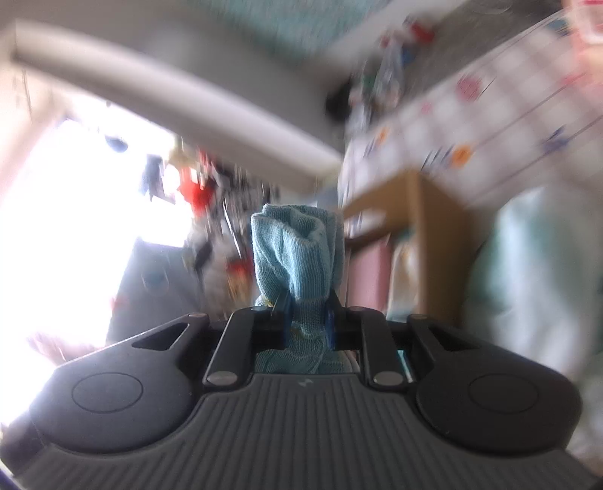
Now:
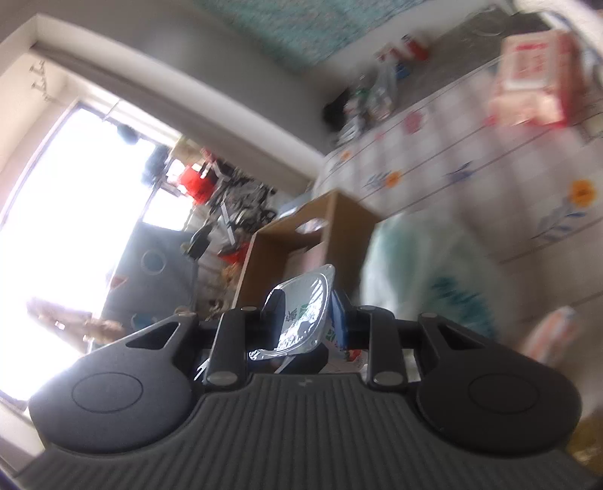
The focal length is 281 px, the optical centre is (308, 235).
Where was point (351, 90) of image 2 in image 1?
[354, 79]
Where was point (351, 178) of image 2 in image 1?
[396, 161]
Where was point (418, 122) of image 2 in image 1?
[476, 87]
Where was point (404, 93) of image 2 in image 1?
[411, 77]
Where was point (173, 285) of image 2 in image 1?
[179, 302]
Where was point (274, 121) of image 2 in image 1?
[275, 117]
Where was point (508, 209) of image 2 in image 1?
out of view
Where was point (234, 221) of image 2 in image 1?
[238, 230]
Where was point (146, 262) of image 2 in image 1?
[147, 280]
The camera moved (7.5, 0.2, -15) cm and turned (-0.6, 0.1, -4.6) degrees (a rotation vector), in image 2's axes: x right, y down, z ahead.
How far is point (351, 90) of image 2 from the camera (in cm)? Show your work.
In image 1: (354, 79)
Lens distortion: too large to triangulate
Estimated depth ≈ 174.1 cm
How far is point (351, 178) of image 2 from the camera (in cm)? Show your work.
In image 1: (396, 161)
Lens distortion: too large to triangulate
Estimated depth ≈ 64.4 cm
